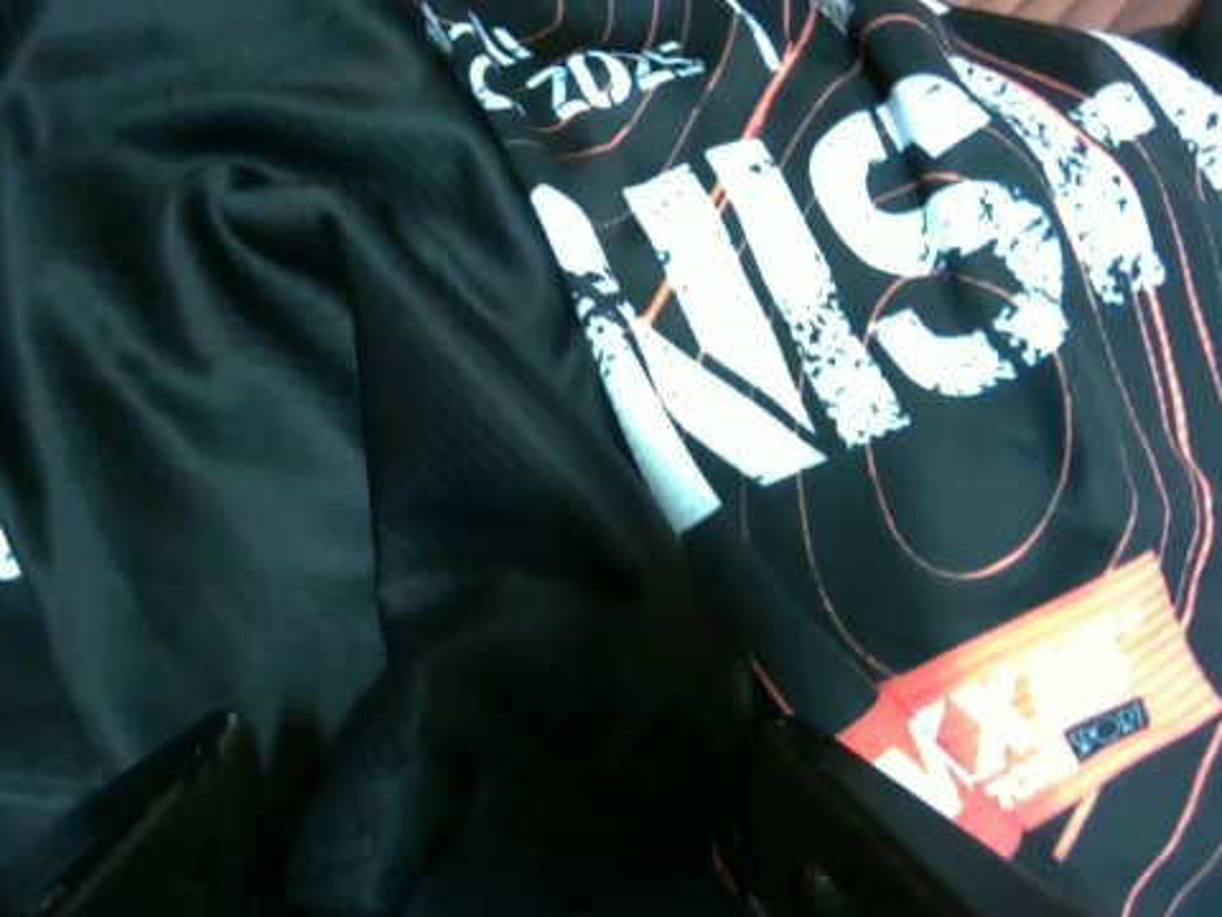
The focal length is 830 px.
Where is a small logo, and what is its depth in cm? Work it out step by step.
Position in the image: (1116, 724)
Edges: (1070, 748), (1143, 711)
Span in the image = sqrt((1143 - 1070)^2 + (748 - 711)^2) = 82 px
True span: about 1.2 cm
Distance = focal length * true span / span in the image = 830 * 1.2 / 82 = 12.1 cm
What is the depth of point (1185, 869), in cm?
10.9
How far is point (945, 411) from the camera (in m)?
0.121
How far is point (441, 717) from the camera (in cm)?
10.5
